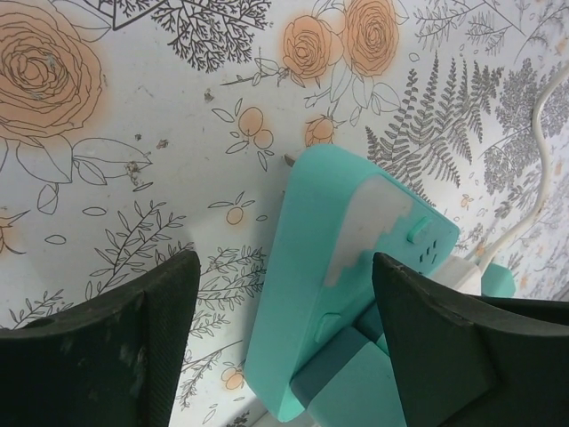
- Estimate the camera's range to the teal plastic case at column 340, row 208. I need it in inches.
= 5.0
